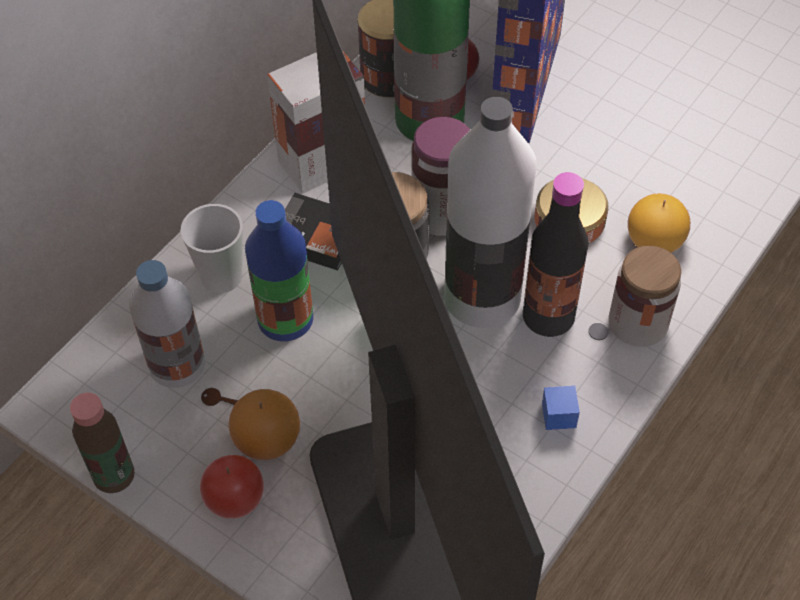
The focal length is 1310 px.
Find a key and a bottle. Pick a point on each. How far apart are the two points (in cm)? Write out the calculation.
Key: at (214, 397), depth ≈ 142.0 cm
Bottle: at (279, 275), depth ≈ 136.1 cm
Gap in the image plane ≈ 15.2 cm
Depth gap = 142.0 - 136.1 = 5.9 cm
Distance = √(gap in the image plane² + depth gap²) = √(15.2² + 5.9²) = 16.3 cm
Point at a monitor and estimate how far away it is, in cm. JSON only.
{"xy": [408, 398], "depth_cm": 109.6}
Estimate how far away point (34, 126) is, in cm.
178.3
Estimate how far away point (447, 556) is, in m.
1.156
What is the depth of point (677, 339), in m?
1.461
